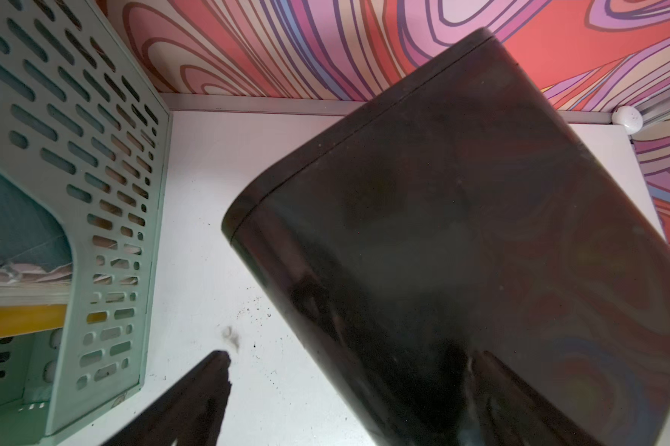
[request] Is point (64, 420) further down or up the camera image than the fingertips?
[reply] down
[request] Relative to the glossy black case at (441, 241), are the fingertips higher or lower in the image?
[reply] lower
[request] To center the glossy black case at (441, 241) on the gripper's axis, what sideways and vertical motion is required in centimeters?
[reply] 4.0 right, 3.2 up
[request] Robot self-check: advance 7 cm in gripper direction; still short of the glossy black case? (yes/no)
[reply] no
